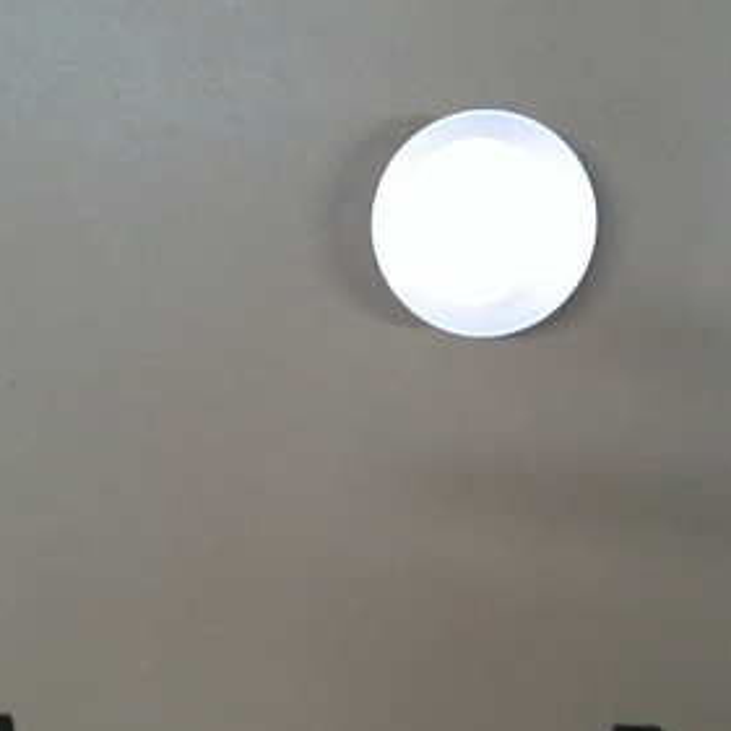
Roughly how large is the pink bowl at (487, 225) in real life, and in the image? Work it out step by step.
Actual span ~ 12.5 cm
Edges: (370, 223), (597, 223)
Span in pixels = 597 - 370 = 227 px
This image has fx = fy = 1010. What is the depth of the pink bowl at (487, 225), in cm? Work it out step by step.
Distance = focal length * actual span / span in pixels = 1010 * 12.5 / 227 = 55.6 cm
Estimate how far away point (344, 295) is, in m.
0.592
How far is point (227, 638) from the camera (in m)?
0.642
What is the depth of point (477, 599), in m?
0.628
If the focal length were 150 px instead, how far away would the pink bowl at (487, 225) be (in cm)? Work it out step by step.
Distance = focal length * actual span / span in pixels = 150 * 12.5 / 227 = 8.3 cm
